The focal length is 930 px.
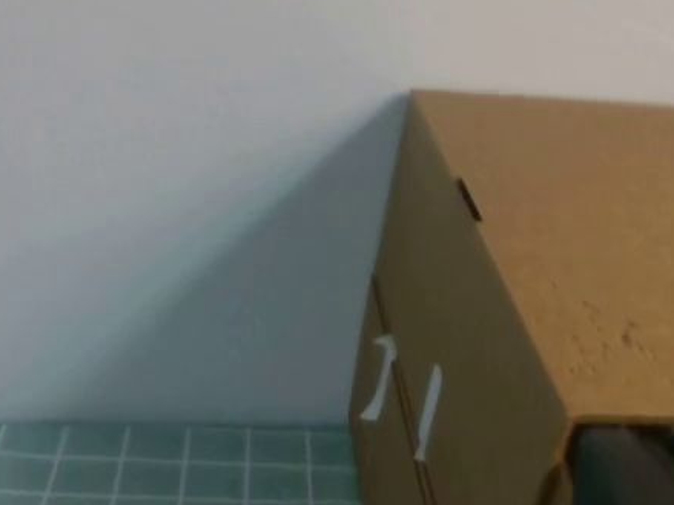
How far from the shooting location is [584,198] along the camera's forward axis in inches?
18.70

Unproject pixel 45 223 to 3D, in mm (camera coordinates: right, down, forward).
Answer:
(-196, -20, 619)

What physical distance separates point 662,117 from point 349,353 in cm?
27.0

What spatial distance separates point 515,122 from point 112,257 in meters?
0.282

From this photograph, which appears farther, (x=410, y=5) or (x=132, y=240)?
(x=132, y=240)

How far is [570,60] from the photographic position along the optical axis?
0.584 metres

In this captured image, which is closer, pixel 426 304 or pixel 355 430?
pixel 426 304

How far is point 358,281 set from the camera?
665 mm

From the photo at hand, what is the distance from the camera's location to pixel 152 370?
0.697 meters

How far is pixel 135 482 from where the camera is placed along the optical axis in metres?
0.672

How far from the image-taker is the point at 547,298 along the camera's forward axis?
1.251 feet

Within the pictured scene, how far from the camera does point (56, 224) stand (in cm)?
62.1

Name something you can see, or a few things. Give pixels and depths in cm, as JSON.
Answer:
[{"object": "pale wall", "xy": [89, 151], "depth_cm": 59.3}]

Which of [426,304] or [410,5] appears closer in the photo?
[426,304]

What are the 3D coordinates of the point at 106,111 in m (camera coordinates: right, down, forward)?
(-0.143, -0.088, 0.579)

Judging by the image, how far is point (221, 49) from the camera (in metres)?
0.563

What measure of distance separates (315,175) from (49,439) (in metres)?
0.299

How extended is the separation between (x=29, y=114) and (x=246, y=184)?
0.467 ft
